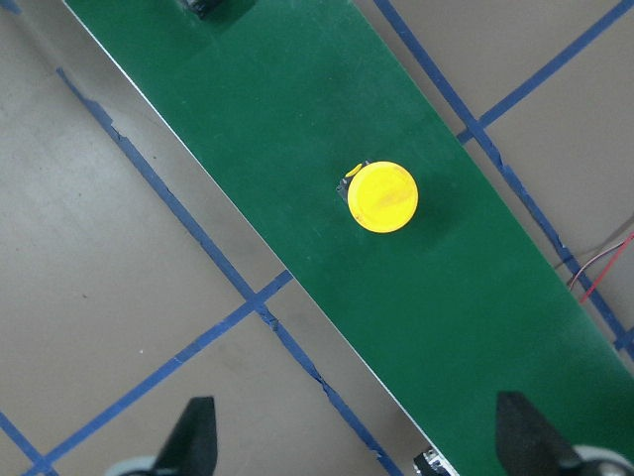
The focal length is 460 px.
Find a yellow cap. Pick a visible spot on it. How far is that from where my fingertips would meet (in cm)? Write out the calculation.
Where the fingertips would meet: pixel (352, 404), depth: about 16.0 cm
Yellow cap: pixel (381, 192), depth: about 27.8 cm
Ahead = object depth - fingertip depth = 27.8 - 16.0 = 11.8 cm
Right of the fingertips: about 2.6 cm
Down from the fingertips: about -8.5 cm
Distance = sqrt(ahead^2 + right^2 + down^2) = sqrt(11.8^2 + 2.6^2 + (-8.5)^2) = 14.8 cm
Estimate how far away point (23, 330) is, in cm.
39.7
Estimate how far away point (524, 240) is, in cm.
33.0
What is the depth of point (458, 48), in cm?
38.4
